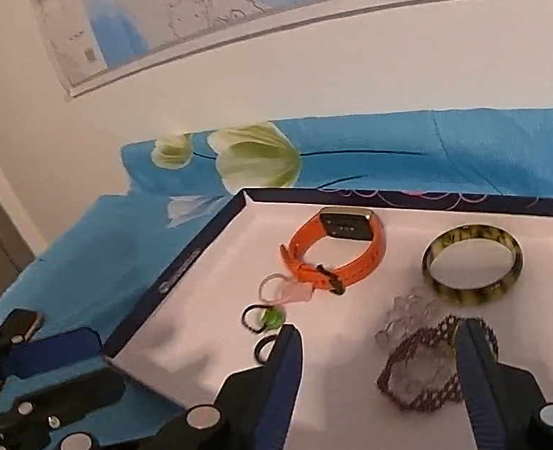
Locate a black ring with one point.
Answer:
(266, 349)

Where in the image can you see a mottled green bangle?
(471, 267)

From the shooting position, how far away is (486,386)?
8.1cm

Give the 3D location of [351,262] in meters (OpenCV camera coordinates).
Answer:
(0.050, 0.025, 0.292)

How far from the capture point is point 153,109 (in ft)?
1.808

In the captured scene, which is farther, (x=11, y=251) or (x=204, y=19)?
(x=11, y=251)

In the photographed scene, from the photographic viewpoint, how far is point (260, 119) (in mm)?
459

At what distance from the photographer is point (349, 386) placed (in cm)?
21.8

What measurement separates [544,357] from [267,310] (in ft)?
0.545

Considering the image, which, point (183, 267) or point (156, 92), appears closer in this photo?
point (183, 267)

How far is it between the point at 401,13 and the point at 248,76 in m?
0.179

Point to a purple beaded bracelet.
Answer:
(432, 369)

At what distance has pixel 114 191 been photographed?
0.766 meters

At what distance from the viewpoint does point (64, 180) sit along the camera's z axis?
2.903ft

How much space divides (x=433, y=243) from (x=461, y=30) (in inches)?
6.50

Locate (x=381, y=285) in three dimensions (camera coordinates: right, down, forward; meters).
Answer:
(0.064, 0.038, 0.264)

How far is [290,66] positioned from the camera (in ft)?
1.294

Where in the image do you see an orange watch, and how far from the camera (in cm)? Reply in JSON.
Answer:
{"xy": [336, 251], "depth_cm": 30.6}

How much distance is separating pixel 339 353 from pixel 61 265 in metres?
0.382

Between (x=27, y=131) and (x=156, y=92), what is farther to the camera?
(x=27, y=131)

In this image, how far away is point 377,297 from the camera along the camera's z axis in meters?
0.259
